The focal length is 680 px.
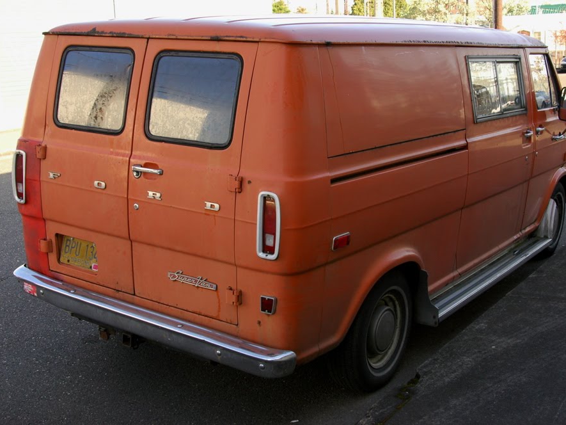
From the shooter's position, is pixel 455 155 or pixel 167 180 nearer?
pixel 167 180

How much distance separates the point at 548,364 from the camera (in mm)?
4486

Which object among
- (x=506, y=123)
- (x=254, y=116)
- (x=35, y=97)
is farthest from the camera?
(x=506, y=123)

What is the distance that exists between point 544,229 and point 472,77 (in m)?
2.33

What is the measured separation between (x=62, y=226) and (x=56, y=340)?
1098 mm

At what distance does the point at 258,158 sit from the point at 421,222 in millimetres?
1399

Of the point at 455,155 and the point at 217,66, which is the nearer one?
the point at 217,66

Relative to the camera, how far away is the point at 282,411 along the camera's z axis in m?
4.07

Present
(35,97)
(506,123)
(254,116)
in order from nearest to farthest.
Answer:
1. (254,116)
2. (35,97)
3. (506,123)

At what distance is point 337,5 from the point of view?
109ft

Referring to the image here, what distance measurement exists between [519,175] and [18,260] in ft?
15.6

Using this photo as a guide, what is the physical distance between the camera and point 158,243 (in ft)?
12.7

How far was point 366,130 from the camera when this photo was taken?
380 centimetres

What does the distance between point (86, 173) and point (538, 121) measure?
391cm

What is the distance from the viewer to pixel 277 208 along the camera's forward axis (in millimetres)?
3368

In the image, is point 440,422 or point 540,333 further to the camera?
point 540,333

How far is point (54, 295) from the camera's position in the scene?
423 cm

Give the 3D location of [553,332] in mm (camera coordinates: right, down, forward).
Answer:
(2008, 890, 5020)

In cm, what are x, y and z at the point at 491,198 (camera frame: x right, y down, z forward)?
(162, -11, 527)

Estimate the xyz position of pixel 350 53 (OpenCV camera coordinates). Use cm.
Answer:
(37, -87, 373)

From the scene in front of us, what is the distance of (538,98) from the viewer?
5989 mm

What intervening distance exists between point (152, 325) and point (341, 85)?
5.49 feet

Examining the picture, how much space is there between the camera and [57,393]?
4.26 m
